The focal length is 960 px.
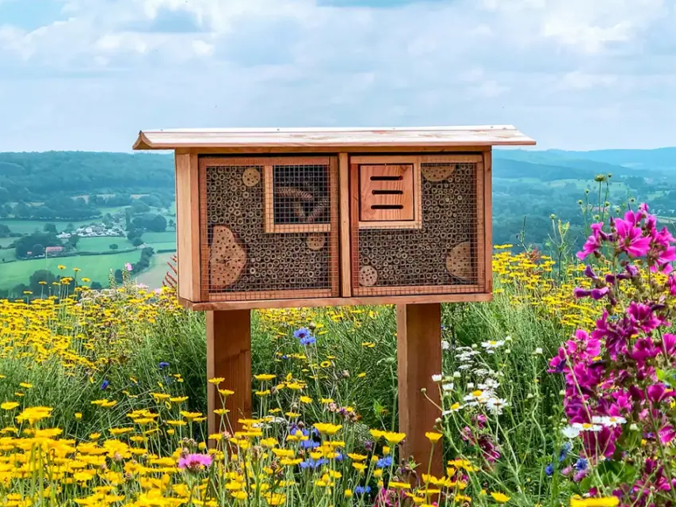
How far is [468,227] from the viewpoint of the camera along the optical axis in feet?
12.5

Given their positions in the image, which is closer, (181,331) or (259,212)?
(259,212)

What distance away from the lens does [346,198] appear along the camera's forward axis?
3.66m

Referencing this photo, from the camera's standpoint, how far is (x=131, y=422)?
477 cm

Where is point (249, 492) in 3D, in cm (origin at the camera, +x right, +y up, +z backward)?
(-23, -63, -253)

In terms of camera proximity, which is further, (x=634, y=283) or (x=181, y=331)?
(x=181, y=331)

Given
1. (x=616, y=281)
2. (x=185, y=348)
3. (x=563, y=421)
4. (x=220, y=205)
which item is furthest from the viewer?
(x=185, y=348)

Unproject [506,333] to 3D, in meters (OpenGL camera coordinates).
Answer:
(0.84, -0.40, -4.74)

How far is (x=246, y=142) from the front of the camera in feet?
11.5

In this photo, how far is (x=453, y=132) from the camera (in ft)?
12.7

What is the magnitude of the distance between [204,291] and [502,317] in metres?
1.91

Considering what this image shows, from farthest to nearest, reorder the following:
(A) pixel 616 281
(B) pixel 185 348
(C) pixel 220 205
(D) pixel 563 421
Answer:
(B) pixel 185 348
(C) pixel 220 205
(D) pixel 563 421
(A) pixel 616 281

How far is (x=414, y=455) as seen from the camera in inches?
158

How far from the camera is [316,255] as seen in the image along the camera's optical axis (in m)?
3.68

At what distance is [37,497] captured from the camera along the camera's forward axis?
2.73 metres

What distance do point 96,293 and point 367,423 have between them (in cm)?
243

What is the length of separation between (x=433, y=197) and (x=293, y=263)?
2.04ft

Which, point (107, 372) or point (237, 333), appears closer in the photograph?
point (237, 333)

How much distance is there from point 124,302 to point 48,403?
1325mm

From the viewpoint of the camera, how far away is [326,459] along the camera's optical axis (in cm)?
295

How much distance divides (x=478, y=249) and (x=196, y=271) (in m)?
1.12

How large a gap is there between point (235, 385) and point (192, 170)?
89 cm

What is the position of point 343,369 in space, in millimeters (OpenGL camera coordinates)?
(28, -578, -4758)
